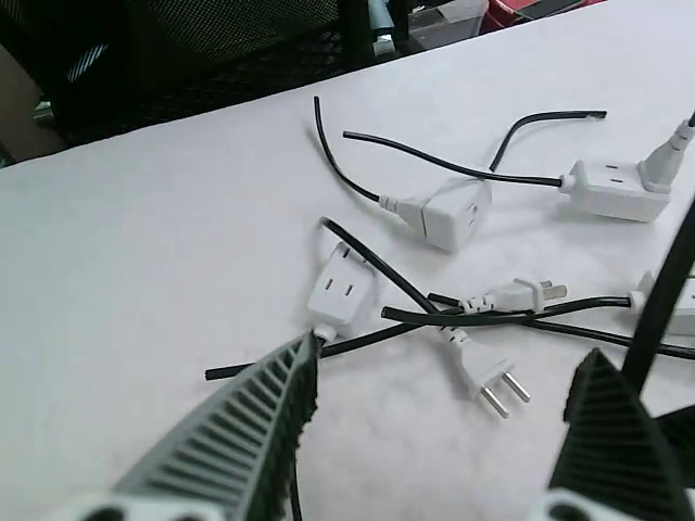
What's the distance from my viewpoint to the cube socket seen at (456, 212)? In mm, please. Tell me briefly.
238 millimeters, roughly.

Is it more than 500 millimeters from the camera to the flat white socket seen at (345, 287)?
no

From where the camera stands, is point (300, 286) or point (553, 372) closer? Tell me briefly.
Point (553, 372) is closest.

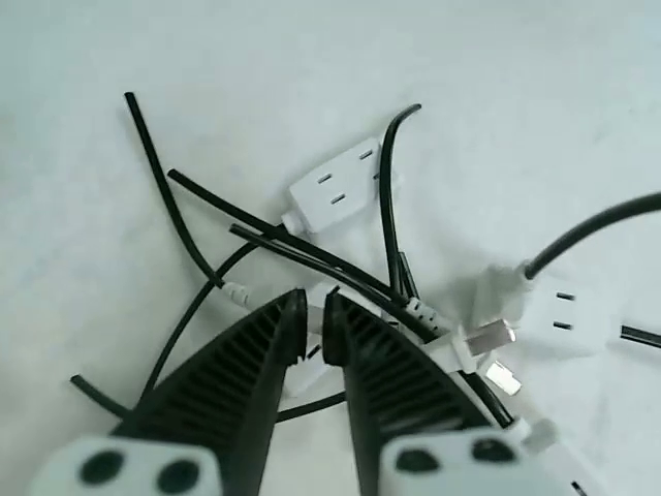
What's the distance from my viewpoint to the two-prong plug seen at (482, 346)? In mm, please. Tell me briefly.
188 millimeters, roughly.

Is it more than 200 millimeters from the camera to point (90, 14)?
yes

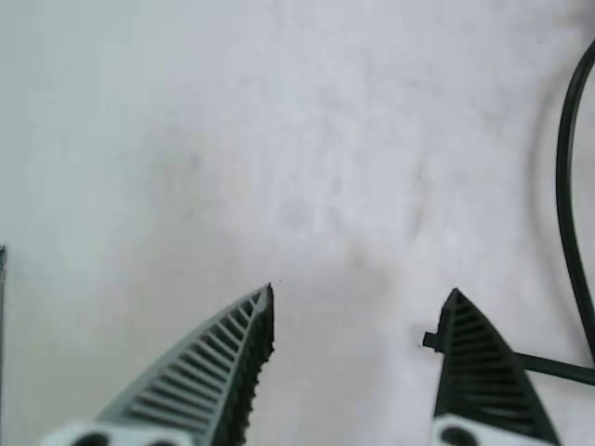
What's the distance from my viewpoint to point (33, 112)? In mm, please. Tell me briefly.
184 millimeters, roughly.

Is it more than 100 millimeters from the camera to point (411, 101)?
yes

